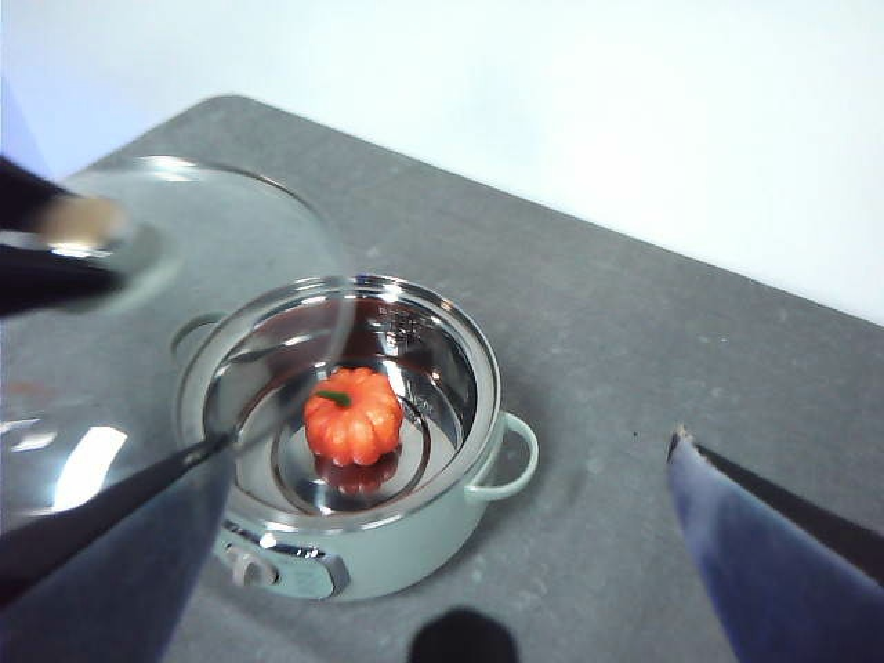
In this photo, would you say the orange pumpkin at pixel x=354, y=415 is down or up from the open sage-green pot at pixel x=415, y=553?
up
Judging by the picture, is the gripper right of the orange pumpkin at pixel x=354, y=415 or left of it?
right
